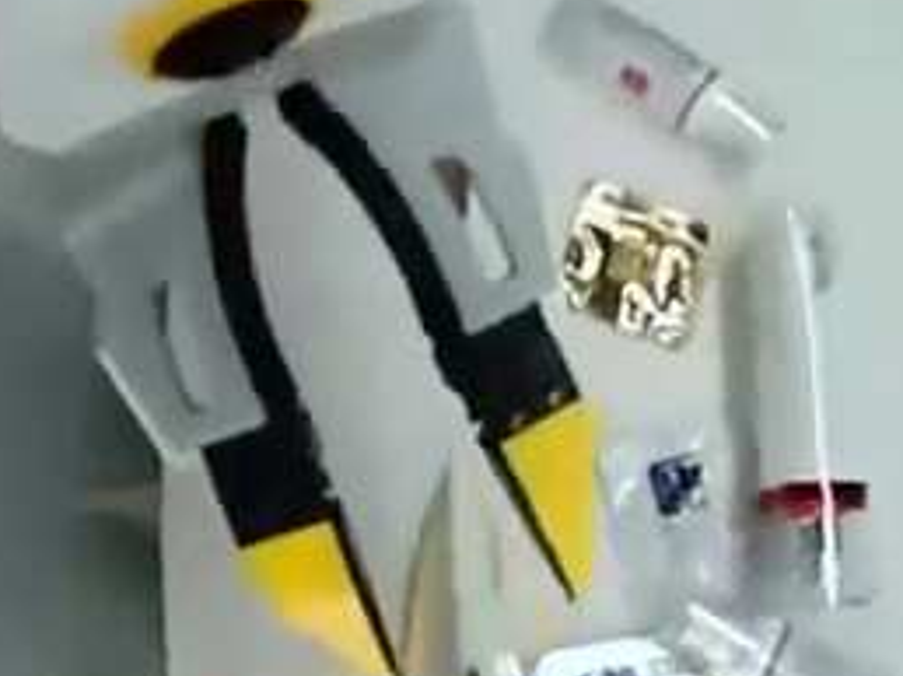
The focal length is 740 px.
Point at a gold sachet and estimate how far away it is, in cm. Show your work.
Pixel: (638, 264)
Edge pixels: (567, 237), (706, 293)
Size in pixels = √((706 - 567)² + (293 - 237)²) = 150 px
Actual size ≈ 6.6 cm
Depth = focal length · actual size / size in pixels = 740 · 6.6 / 150 = 32.6 cm
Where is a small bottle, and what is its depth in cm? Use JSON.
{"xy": [649, 78], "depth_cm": 32.2}
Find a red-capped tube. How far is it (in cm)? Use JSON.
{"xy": [803, 408], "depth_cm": 26.8}
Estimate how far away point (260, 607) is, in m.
0.266
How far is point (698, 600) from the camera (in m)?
0.268
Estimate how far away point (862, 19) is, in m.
0.368
